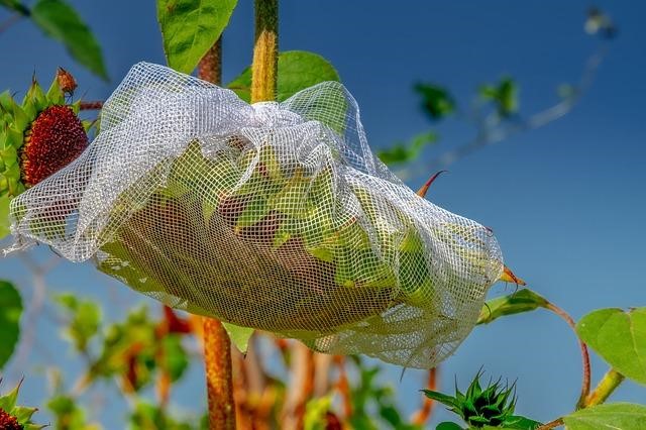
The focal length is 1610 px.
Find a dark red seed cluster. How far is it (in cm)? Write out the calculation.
Pixel: (51, 143)
Opposite edges: (24, 183), (73, 111)
Apparent span = sqrt((73 - 24)^2 + (183 - 111)^2) = 87 px
Actual span ≈ 5.1 cm
Depth = focal length * actual span / apparent span = 1610 * 5.1 / 87 = 94.4 cm
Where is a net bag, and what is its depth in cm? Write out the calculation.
Pixel: (265, 220)
Opposite edges: (76, 159), (483, 293)
Apparent span = sqrt((483 - 76)^2 + (293 - 159)^2) = 428 px
Actual span ≈ 23.4 cm
Depth = focal length * actual span / apparent span = 1610 * 23.4 / 428 = 88.0 cm
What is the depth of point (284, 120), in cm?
89.6
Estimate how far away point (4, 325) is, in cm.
113.0
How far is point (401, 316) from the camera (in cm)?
91.7
